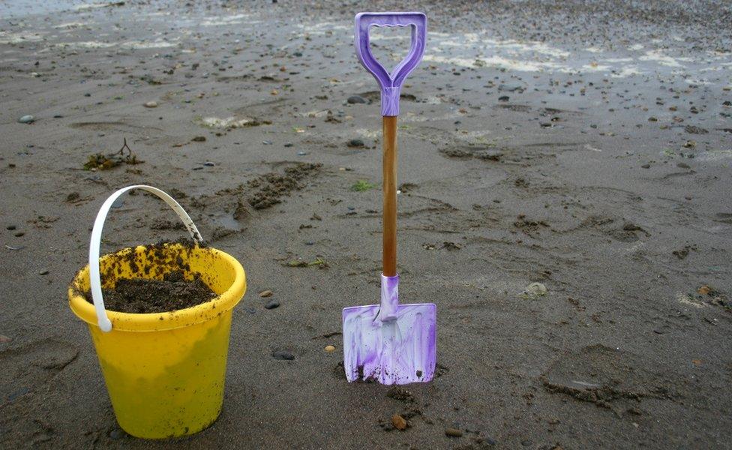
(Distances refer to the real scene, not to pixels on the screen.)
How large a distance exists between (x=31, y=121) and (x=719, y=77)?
253 inches

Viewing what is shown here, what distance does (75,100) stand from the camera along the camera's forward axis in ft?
18.1

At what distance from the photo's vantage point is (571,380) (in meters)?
2.29

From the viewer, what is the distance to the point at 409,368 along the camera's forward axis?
7.56 feet

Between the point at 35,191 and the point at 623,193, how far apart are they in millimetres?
3512

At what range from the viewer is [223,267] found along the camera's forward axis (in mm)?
2117

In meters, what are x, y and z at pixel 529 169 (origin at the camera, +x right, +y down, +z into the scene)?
(1.11, -0.38, 4.29)

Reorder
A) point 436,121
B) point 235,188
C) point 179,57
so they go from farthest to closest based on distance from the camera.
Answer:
1. point 179,57
2. point 436,121
3. point 235,188

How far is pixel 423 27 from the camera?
7.09ft

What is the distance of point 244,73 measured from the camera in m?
6.56

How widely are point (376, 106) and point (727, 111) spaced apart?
300 centimetres

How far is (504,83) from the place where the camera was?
634 cm

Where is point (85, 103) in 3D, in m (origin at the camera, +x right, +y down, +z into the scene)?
(-2.42, -1.05, 5.46)

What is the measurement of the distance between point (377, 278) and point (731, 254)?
1789 mm

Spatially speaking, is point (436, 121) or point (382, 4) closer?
point (436, 121)

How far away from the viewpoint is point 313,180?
4.03 m

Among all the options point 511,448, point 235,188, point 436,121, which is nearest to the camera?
point 511,448

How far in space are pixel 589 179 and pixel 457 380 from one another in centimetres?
230

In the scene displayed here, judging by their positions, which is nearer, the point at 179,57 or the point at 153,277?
the point at 153,277

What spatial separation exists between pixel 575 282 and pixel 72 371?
2.15m

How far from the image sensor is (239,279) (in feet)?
6.40

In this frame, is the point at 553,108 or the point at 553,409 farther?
the point at 553,108

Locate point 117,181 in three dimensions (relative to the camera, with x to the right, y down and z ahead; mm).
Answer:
(-1530, -270, 3910)
